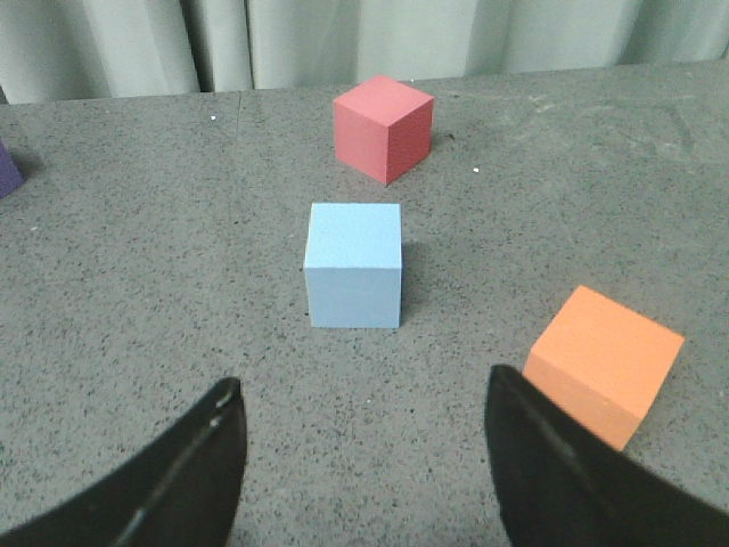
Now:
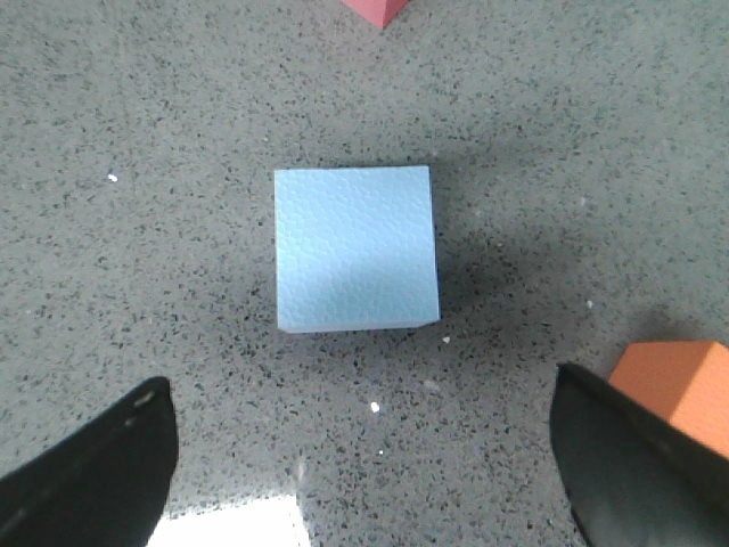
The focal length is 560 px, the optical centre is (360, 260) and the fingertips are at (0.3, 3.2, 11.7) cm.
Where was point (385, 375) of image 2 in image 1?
[375, 354]
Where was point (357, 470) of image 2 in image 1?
[349, 411]
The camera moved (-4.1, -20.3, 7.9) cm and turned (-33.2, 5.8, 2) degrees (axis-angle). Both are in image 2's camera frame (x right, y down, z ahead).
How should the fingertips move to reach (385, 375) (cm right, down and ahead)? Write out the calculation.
In image 1: (375, 354)
Lens distortion: small
Corrected for the turn = (375, 354) rotated by (33.2, -5.8, -2) degrees = (313, 15)
Disparity in y = 15 - 375 = -360 px
Pixels from centre = 15 - 260 = -245 px
Depth = (focal length · move down - pixels from centre · move ahead) / disparity = (560 · (-20.3) - (-245) · 7.9) / (-360) = (-11368 - (-1935.5)) / (-360) = -9432.5 / (-360) = 26.2 cm
Right of the camera = (x - centre x) · depth / focal length = (385 - 360) · 26.2 / 560 = 1.2 cm
Down from the camera = (y - centre y) · depth / focal length = (375 - 260) · 26.2 / 560 = 5.4 cm
Offset = (right, down, depth) - fingertips = (1.2, 5.4, 26.2) - (0.3, 3.2, 11.7) = (0.9, 2.2, 14.5) cm
Would closing now pinch that exact spot? no
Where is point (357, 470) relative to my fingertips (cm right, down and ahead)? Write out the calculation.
In image 1: (349, 411)
Lens distortion: small
Corrected for the turn = (349, 411) rotated by (33.2, -5.8, -2) degrees = (289, 78)
Disparity in y = 78 - 470 = -392 px
Pixels from centre = 78 - 260 = -182 px
Depth = (focal length · move down - pixels from centre · move ahead) / disparity = (560 · (-20.3) - (-182) · 7.9) / (-392) = (-11368 - (-1437.8)) / (-392) = -9930.2 / (-392) = 25.3 cm
Right of the camera = (x - centre x) · depth / focal length = (357 - 360) · 25.3 / 560 = -0.1 cm
Down from the camera = (y - centre y) · depth / focal length = (470 - 260) · 25.3 / 560 = 9.5 cm
Offset = (right, down, depth) - fingertips = (-0.1, 9.5, 25.3) - (0.3, 3.2, 11.7) = (-0.4, 6.3, 13.6) cm
Would closing now pinch that exact spot? no
